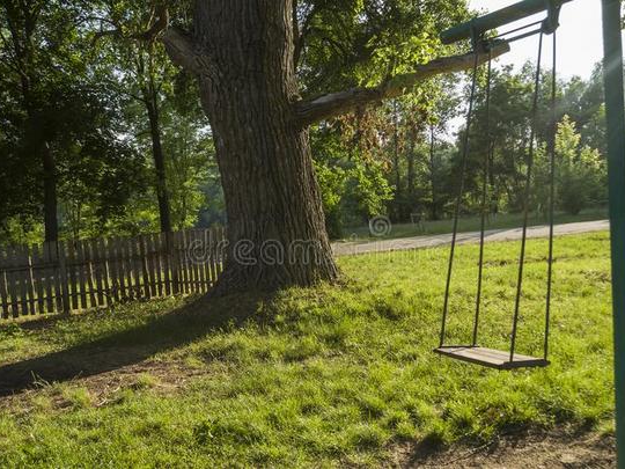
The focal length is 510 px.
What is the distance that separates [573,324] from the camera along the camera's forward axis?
223 inches

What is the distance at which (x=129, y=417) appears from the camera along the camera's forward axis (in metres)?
3.98

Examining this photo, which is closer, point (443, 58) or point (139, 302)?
point (443, 58)

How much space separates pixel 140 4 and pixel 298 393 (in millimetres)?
9453

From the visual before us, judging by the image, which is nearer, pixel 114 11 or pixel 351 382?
pixel 351 382

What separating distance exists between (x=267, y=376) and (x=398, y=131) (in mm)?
8465

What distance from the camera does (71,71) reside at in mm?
17580

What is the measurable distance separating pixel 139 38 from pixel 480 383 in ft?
27.0

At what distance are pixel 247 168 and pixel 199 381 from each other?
3.50 metres

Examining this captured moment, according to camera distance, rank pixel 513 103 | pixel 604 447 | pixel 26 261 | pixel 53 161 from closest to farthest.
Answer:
pixel 604 447 → pixel 26 261 → pixel 53 161 → pixel 513 103

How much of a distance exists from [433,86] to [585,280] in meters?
4.14

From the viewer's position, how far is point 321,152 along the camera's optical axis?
16.6m

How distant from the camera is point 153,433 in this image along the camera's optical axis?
3.66 meters

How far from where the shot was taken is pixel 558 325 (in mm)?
5713

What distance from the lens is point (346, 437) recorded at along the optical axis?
3433 millimetres

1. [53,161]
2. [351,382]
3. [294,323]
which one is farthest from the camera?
[53,161]

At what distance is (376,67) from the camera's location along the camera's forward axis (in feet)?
24.1

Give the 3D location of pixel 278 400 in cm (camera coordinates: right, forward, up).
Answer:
(-27, 412, -134)

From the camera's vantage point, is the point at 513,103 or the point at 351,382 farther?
the point at 513,103

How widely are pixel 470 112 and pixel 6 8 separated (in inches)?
644

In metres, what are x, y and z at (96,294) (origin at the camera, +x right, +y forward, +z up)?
(-4.87, 11.60, -1.36)

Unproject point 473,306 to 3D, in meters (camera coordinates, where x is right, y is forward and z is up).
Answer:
(2.15, 6.73, -0.95)

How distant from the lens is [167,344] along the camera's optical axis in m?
6.24
